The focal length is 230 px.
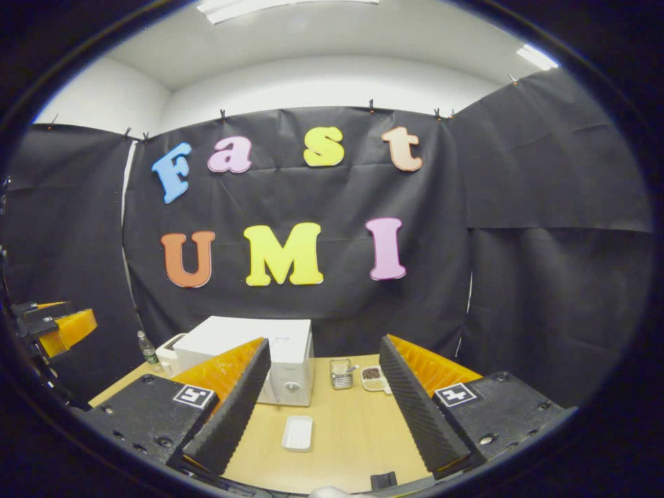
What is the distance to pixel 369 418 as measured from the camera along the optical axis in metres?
0.464

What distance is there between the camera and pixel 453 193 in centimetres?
101.1

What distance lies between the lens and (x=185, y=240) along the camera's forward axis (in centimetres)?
94.9

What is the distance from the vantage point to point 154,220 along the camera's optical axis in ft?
2.984

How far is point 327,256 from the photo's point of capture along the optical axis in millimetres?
1011

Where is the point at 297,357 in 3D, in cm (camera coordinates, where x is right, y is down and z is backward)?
(-8.8, 32.3, -51.2)

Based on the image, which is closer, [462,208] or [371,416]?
[371,416]

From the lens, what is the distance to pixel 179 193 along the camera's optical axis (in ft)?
3.025

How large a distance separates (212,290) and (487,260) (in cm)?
134.2

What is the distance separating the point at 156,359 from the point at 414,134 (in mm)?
1755

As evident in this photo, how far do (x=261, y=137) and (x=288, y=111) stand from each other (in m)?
0.237

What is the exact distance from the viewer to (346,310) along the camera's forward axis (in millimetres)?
999

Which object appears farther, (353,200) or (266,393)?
(353,200)

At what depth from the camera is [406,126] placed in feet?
3.374

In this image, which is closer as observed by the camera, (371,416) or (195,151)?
(371,416)

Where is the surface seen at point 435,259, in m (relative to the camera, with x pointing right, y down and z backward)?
(0.509, 0.053, -1.009)

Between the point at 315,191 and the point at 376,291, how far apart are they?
603 mm

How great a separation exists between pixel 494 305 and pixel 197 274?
144.7 cm

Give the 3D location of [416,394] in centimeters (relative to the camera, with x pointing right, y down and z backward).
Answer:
(3.9, 7.3, -7.4)

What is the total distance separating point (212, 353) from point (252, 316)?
490mm

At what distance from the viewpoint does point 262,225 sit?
1.002m
